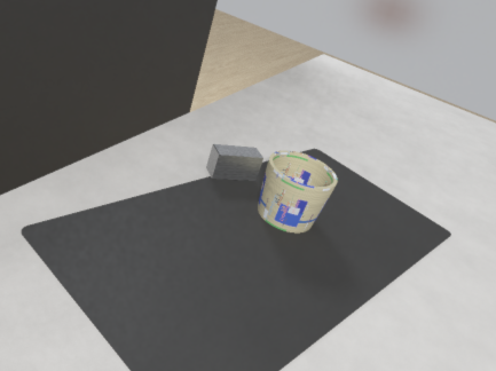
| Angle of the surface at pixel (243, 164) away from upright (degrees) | 0 |
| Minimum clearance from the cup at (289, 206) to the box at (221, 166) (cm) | 2.8 |
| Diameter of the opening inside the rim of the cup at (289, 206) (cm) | 6.2 |
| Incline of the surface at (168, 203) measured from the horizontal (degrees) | 0 |
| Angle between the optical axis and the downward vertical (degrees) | 61 |
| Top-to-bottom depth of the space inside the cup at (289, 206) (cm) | 5.1 |
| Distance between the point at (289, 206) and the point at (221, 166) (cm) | 9.4 |
